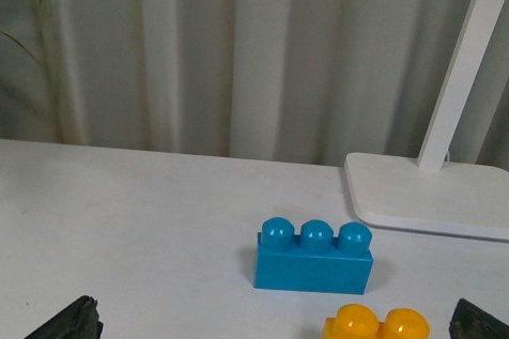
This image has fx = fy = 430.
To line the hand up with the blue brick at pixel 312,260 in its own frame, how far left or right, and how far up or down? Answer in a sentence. It's 5.7 centimetres to the right and 12.7 centimetres down in the gripper's frame.
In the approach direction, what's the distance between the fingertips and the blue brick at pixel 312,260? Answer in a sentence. The remaining forward travel before the fingers are even with the blue brick at pixel 312,260 is 21.4 centimetres.
